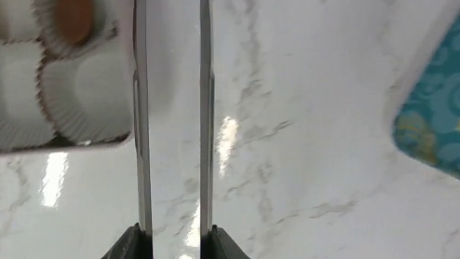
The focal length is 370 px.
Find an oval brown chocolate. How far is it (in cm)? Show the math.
Position in the image: (74, 11)
Opposite edges: (55, 16), (94, 16)
Size in pixels = 94 - 55 = 39 px
True size ≈ 2.6 cm
Depth = focal length * true size / size in pixels = 370 * 2.6 / 39 = 24.7 cm
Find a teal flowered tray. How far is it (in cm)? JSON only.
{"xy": [438, 122], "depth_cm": 28.0}
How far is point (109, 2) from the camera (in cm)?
24.5
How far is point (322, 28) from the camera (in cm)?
26.3
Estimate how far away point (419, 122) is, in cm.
28.0
